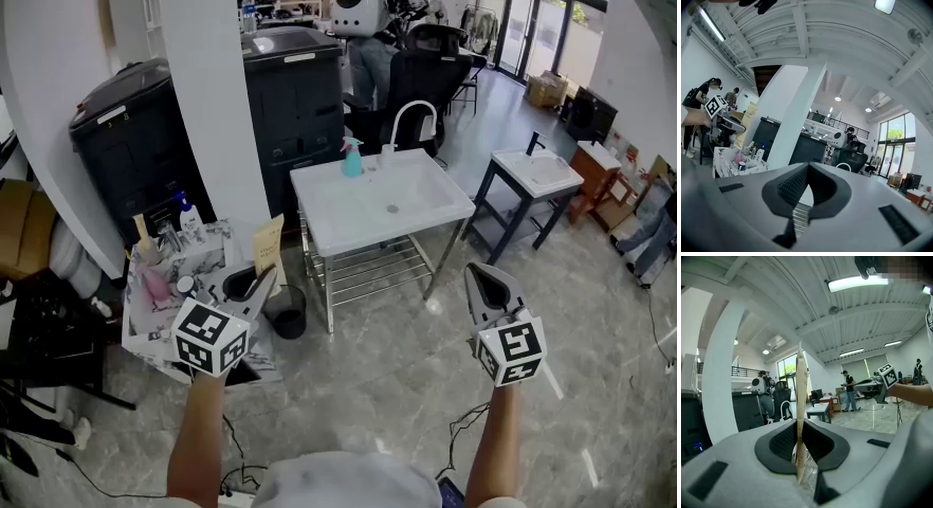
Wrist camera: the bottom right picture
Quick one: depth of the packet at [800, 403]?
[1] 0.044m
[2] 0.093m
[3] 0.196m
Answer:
2
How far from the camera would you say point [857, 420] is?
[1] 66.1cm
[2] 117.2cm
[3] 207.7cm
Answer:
3
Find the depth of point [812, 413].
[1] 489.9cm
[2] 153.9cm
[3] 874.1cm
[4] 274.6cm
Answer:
2
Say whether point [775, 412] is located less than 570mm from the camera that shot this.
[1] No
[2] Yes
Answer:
1
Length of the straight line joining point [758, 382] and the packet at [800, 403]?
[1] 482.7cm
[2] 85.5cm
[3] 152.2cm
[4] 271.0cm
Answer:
3
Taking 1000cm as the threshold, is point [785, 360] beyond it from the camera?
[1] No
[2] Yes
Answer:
1
